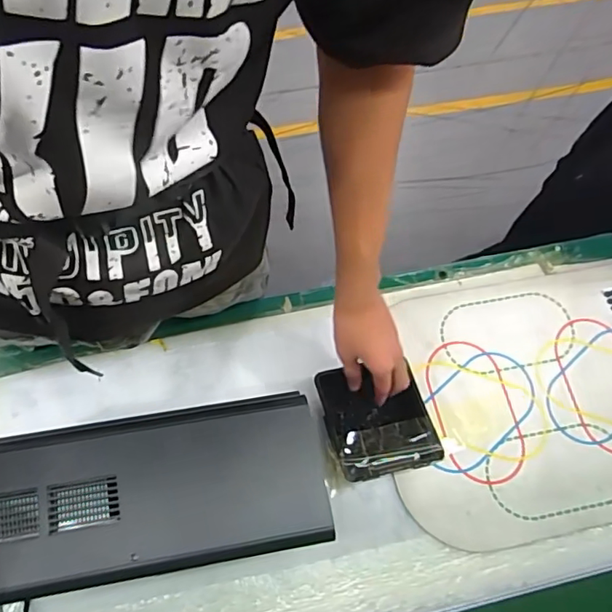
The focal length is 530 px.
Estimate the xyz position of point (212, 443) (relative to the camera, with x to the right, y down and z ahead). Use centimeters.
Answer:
(-8.4, 12.2, 45.9)

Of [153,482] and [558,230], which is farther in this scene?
[558,230]

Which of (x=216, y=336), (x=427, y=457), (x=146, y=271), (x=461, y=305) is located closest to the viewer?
(x=146, y=271)

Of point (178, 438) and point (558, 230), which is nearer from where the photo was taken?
point (178, 438)

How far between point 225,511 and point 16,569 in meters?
0.17

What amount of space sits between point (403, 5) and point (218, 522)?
396mm

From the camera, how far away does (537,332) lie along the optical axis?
778 mm

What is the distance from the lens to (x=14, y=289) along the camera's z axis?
1.264 feet

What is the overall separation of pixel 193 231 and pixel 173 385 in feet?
1.05

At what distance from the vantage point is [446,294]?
0.79 metres

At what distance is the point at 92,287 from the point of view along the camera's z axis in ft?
1.28

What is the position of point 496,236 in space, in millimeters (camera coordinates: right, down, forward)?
(674, -240, 2006)

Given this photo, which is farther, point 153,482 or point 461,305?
point 461,305

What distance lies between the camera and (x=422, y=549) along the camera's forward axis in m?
0.63

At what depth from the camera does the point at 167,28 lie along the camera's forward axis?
0.25 meters

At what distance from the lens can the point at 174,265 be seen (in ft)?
1.33

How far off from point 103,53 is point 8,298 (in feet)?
0.81

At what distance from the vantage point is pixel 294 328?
0.73m

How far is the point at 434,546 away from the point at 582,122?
2.14 meters

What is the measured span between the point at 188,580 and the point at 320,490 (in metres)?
0.24

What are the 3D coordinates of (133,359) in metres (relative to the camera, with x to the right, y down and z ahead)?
(-0.226, 0.070, 0.675)

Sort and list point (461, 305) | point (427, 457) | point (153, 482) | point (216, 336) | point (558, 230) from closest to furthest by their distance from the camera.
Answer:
point (153, 482) < point (427, 457) < point (216, 336) < point (461, 305) < point (558, 230)

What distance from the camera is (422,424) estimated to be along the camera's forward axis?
2.086ft
